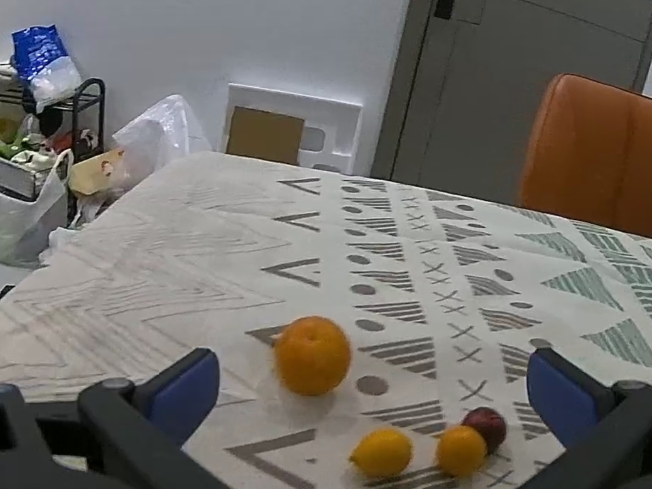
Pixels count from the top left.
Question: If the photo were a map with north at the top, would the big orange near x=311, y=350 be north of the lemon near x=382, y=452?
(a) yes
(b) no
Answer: a

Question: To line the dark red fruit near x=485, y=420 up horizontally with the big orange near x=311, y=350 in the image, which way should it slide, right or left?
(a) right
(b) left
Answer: b

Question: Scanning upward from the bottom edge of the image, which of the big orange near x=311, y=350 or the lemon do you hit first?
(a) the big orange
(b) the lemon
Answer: b

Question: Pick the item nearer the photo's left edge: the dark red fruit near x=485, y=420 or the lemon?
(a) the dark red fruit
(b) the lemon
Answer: b

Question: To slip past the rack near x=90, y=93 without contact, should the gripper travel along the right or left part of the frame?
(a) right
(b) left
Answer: a

